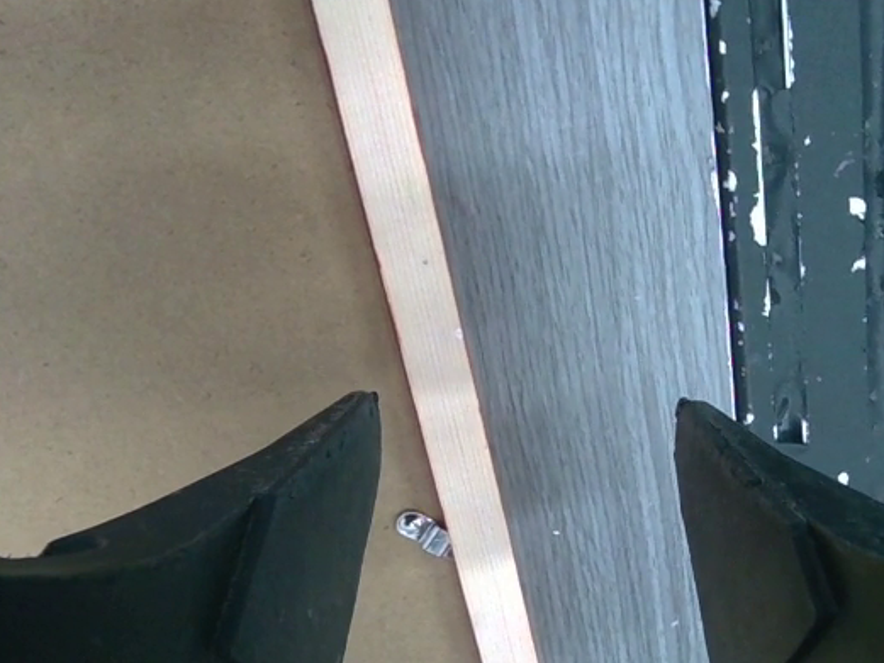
**Estimate how much forward motion is left before the fingertips come level with the small metal clip at [414, 524]. Give it in inches. Just the number.**
0.3

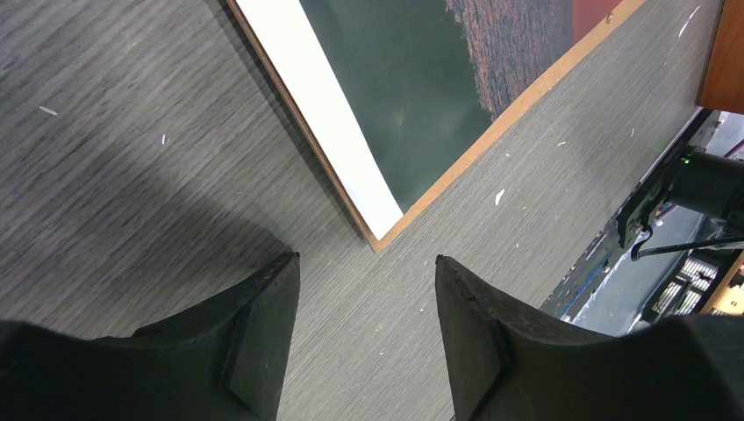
**Estimate how much forward motion is left before the fingertips come level with the brown backing board at [497, 126]. Give it in inches. Just the number.**
2.8

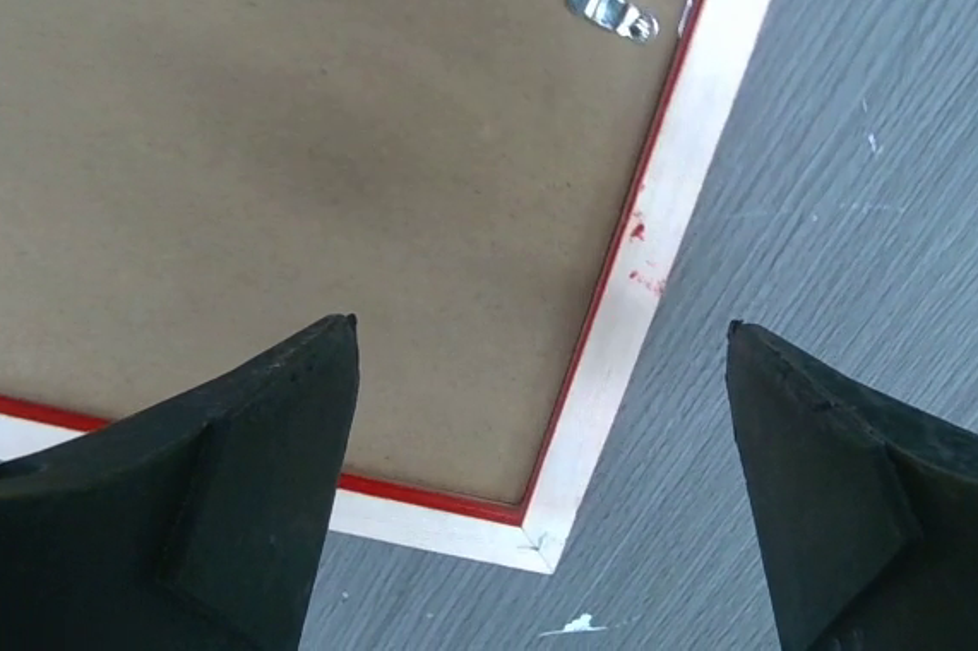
**Estimate how much forward motion is left before the fingertips come level with the brown backing board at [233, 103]. Give it in inches. Just the number.**
2.7

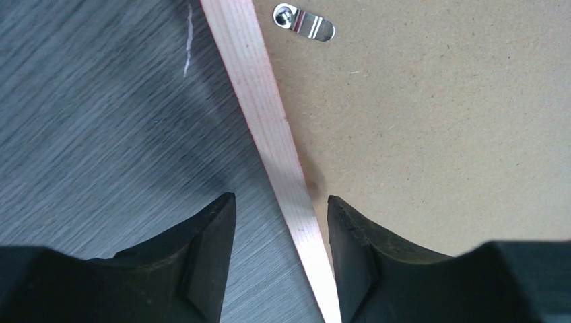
**Estimate how much forward motion is left before the fingertips come level with the small metal clip. Give it in inches. Just the number.**
1.1

